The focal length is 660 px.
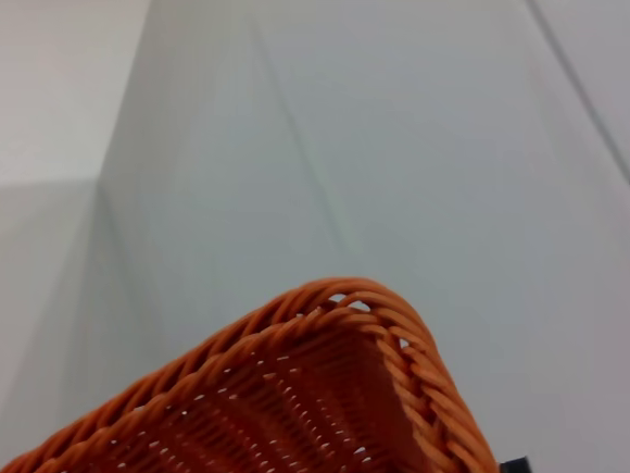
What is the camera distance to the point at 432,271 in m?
0.597

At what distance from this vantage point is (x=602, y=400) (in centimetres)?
48.1

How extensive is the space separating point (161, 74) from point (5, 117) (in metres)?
0.234

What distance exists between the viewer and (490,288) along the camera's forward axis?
55.5cm

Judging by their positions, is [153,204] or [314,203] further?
[153,204]

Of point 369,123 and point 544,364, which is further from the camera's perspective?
point 369,123

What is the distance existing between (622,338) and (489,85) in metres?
0.236

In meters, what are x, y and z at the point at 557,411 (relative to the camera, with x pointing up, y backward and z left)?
(-0.134, -0.504, -0.185)

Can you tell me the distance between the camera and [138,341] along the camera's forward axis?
0.925 m

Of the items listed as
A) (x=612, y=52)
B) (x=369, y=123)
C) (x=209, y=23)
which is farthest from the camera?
(x=209, y=23)

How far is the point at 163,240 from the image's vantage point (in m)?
0.917

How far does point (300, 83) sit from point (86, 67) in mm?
446

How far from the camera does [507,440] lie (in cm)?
53.2

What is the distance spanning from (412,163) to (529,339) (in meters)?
0.197

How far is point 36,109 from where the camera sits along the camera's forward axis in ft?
3.250

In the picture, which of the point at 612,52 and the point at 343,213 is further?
the point at 343,213

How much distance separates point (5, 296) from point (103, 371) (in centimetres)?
16.8

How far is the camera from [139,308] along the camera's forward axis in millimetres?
938

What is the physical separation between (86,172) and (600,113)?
76.7 cm

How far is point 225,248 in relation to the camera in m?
0.815

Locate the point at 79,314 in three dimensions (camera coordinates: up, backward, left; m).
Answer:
(-0.113, -0.962, 0.340)

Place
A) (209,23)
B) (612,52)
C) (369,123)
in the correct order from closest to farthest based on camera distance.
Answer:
(612,52), (369,123), (209,23)

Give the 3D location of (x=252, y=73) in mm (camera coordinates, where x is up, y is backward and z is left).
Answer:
(201, -813, 77)
